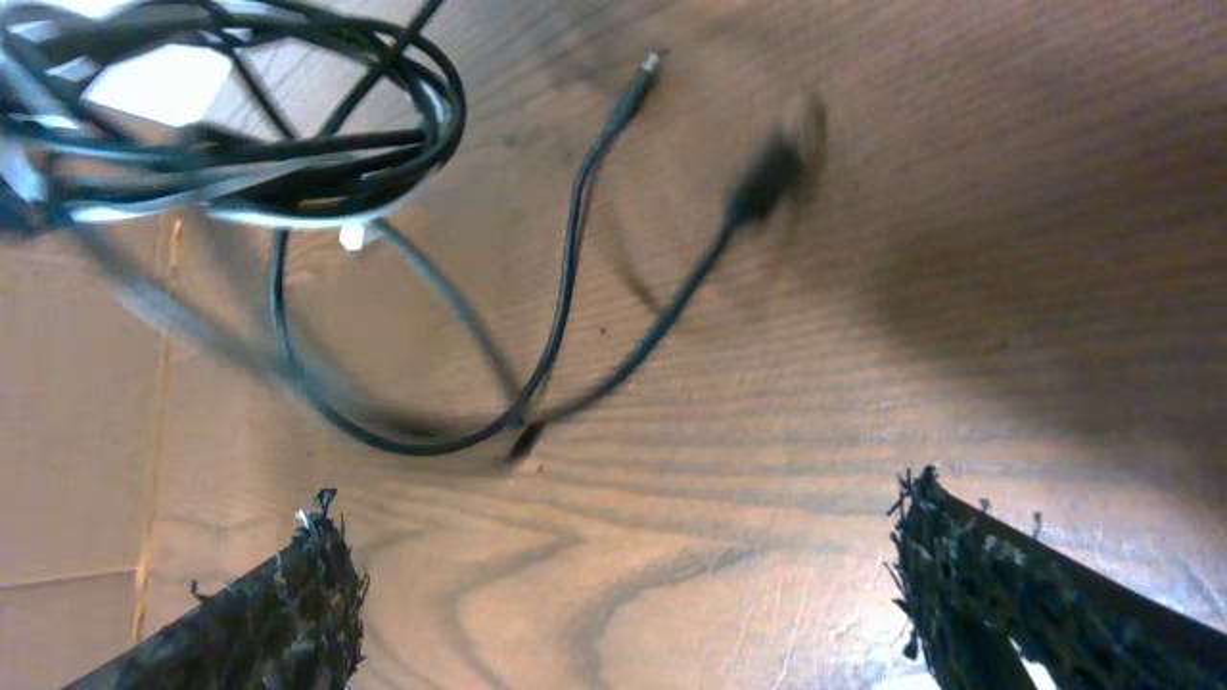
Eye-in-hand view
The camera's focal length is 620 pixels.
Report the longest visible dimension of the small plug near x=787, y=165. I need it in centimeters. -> 4.1 cm.
